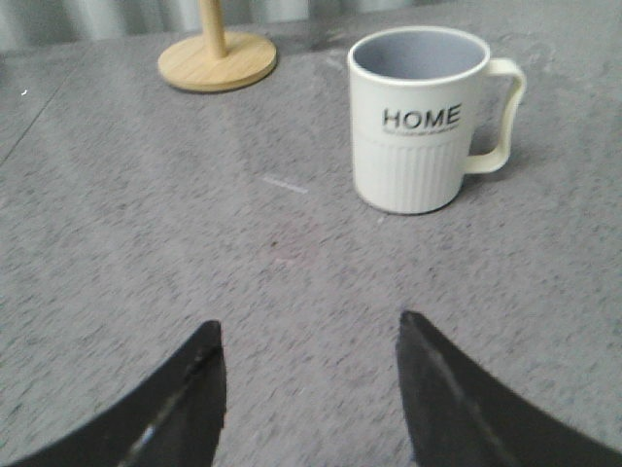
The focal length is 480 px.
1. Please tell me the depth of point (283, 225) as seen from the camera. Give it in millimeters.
About 330 millimeters from the camera.
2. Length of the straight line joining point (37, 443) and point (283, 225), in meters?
About 0.182 meters apart.
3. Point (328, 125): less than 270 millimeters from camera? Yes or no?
No
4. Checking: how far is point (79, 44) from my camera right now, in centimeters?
Looks like 61.8 centimeters.
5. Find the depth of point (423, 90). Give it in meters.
About 0.265 meters.
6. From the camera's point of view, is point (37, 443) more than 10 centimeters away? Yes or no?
Yes
